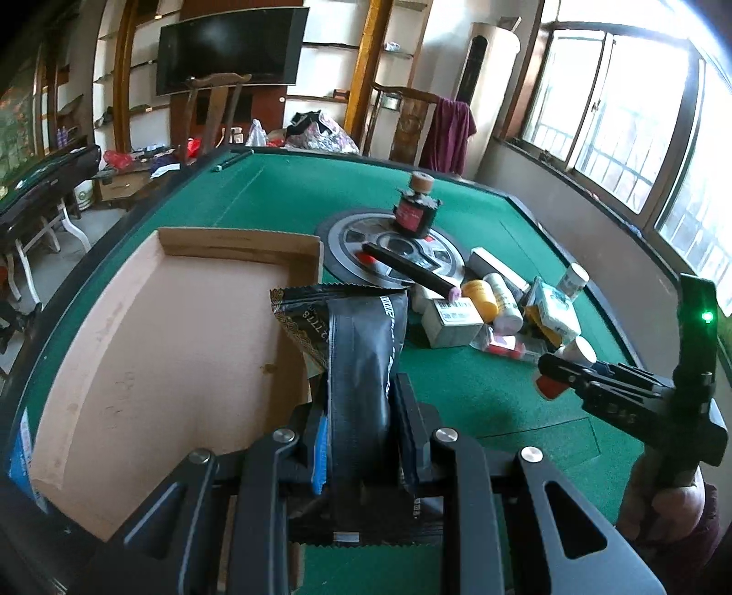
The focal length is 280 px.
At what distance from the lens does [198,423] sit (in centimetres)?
16.2

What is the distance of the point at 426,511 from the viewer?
7.6cm

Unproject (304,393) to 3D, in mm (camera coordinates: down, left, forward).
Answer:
(63, 45, 200)

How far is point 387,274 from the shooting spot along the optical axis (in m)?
0.329

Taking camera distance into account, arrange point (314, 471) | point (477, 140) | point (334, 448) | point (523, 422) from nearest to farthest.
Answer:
point (314, 471) → point (334, 448) → point (523, 422) → point (477, 140)

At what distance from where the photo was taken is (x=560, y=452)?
0.194m

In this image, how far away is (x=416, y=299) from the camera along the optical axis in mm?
285

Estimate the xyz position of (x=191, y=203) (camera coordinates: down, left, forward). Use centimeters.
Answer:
(-17.4, 28.8, 38.0)

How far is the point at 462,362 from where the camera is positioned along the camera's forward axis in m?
0.256

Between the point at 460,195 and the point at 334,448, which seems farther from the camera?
the point at 460,195

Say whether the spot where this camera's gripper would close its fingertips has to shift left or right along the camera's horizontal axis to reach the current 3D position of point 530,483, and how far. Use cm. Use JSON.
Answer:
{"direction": "right", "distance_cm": 4.4}

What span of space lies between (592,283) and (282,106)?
88.98 inches

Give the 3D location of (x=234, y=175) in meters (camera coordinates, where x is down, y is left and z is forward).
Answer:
(-0.268, 0.265, 0.481)

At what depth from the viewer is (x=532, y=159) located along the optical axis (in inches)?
53.28

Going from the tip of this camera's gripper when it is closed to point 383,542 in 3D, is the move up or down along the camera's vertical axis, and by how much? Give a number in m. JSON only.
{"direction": "down", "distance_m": 0.046}

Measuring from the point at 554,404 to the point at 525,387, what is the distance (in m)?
0.042

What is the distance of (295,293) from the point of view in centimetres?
14.6

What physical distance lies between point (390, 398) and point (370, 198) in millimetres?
445

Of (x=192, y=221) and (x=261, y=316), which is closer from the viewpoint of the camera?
(x=261, y=316)

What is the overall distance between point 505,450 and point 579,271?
259 mm

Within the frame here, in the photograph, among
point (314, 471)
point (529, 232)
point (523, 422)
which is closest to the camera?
point (314, 471)

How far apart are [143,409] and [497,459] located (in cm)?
22.6

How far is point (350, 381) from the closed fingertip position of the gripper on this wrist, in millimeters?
28

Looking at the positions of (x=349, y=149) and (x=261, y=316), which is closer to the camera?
(x=261, y=316)

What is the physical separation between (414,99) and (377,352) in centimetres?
138.6

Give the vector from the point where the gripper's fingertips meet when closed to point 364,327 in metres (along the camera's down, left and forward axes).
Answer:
(-0.026, 0.000, -0.007)

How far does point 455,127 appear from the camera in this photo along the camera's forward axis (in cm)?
105.0
